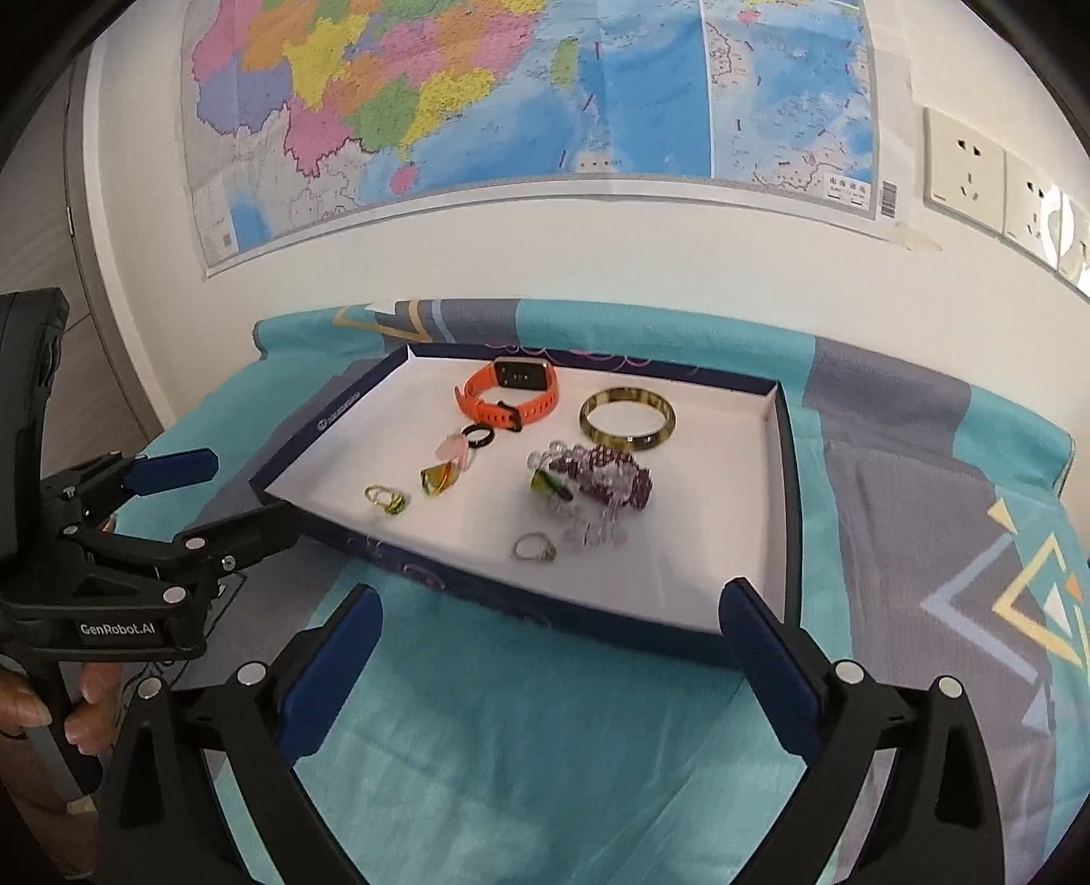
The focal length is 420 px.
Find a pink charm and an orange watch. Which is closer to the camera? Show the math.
Pink charm: at (456, 446), depth ~ 25.5 cm
Orange watch: at (512, 373), depth ~ 30.1 cm
Comparison: 25.5 < 30.1
Closer to the camera: pink charm
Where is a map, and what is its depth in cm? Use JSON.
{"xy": [429, 127], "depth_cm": 27.0}
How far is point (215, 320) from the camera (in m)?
0.56
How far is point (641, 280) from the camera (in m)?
0.31
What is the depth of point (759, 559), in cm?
18.1
